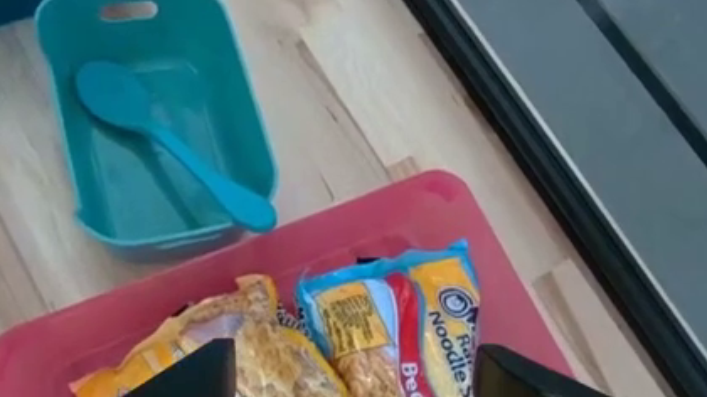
### For a grab at the centre of this view, which way should the robot correct to get the teal spoon at x=113, y=95, right or left?
left

### From the wrist camera's view, if the gripper slides left, is it moving away from or toward the teal spoon at x=113, y=95?
toward

